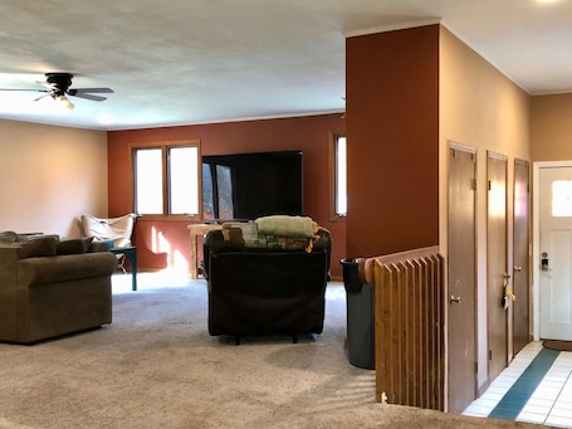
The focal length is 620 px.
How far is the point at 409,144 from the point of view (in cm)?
443

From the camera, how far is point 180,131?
10.6 metres

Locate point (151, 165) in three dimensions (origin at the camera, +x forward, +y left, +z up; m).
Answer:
(11.06, 2.37, 0.86)

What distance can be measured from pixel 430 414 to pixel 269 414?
87 cm

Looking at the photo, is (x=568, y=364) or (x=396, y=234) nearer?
(x=396, y=234)

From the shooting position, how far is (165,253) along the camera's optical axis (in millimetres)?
10867

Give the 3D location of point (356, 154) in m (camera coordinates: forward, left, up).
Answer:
(4.68, -0.53, 0.46)

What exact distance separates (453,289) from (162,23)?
2874 millimetres

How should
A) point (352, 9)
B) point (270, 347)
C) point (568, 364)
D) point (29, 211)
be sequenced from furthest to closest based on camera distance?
point (29, 211) > point (568, 364) > point (270, 347) > point (352, 9)

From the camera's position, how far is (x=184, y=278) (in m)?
9.87

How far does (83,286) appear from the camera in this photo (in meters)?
5.61

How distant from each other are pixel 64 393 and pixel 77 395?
0.11 m

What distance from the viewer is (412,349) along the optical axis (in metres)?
3.62

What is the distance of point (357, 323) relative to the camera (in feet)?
14.2

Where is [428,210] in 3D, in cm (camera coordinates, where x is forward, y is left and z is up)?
(435, -100, 3)

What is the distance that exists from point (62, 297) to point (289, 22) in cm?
302

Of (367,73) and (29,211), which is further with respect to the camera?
(29,211)

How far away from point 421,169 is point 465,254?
0.91 meters

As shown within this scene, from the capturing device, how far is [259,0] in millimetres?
3973

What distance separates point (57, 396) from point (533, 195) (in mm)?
5594

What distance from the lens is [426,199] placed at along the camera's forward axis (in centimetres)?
435

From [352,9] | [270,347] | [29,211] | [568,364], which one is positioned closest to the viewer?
[352,9]

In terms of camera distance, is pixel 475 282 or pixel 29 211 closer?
pixel 475 282
